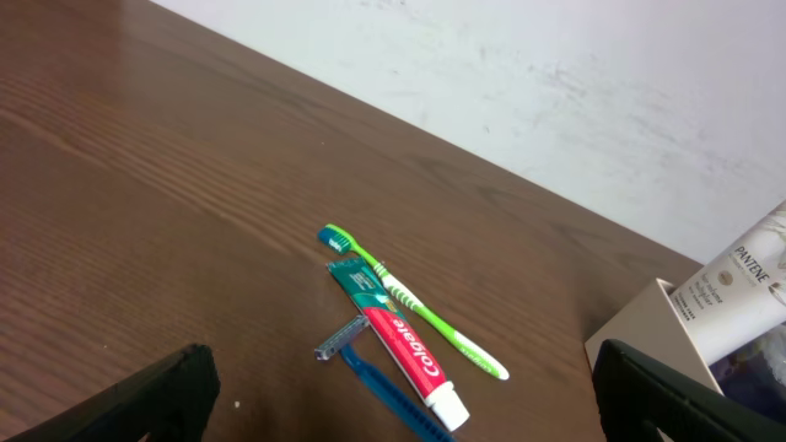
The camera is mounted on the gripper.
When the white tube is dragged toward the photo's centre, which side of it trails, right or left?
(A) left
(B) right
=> (B) right
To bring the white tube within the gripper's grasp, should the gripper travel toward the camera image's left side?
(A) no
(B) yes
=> (A) no
